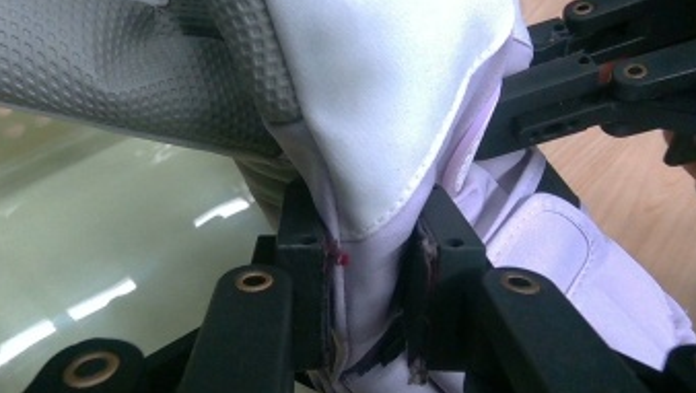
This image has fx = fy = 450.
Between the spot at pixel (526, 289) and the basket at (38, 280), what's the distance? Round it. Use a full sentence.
The Euclidean distance from the spot at pixel (526, 289) to the basket at (38, 280) measures 26 centimetres.
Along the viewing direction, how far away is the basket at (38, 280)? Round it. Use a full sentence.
Relative to the camera, the basket at (38, 280) sits at a depth of 23 centimetres.
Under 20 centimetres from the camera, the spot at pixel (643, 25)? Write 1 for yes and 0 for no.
1
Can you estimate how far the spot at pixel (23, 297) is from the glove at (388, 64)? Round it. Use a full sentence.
The real-world distance between the glove at (388, 64) and the spot at pixel (23, 297) is approximately 25 centimetres.
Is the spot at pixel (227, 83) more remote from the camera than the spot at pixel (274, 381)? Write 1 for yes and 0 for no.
1
